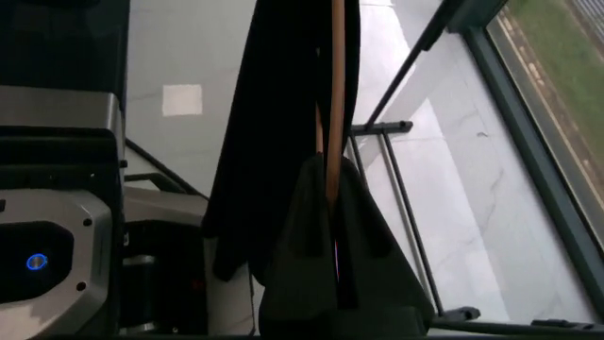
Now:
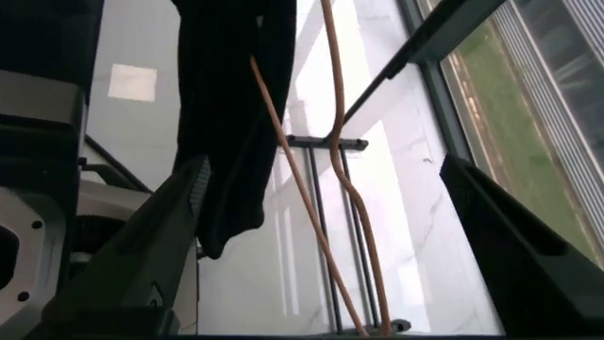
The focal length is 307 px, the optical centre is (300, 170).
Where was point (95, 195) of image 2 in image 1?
[152, 202]
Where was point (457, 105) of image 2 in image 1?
[513, 73]
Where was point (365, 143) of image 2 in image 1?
[410, 124]
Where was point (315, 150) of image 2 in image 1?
[357, 138]
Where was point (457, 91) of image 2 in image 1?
[513, 58]
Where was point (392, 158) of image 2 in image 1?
[442, 137]
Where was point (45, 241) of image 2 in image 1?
[95, 236]
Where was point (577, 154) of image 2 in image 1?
out of view
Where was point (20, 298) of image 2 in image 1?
[78, 288]
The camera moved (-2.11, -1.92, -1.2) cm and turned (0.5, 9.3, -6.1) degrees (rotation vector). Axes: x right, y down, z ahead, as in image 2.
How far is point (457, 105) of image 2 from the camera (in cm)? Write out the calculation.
Same point in image 1: (513, 73)
Lens distortion: small
With the camera's turn undone = (513, 73) rotated by (-0.5, -9.3, 6.1) degrees = (454, 103)
Shift in x = 454 - 457 = -3 px, too small to triangulate
Depth by eye: about 151.8 cm
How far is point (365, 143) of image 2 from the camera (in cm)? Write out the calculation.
Same point in image 1: (410, 124)
Lens distortion: small
With the camera's turn undone = (410, 124) rotated by (-0.5, -9.3, 6.1) degrees = (360, 138)
Shift in x = 360 - 365 = -5 px, too small to triangulate
Depth by eye: about 139.4 cm
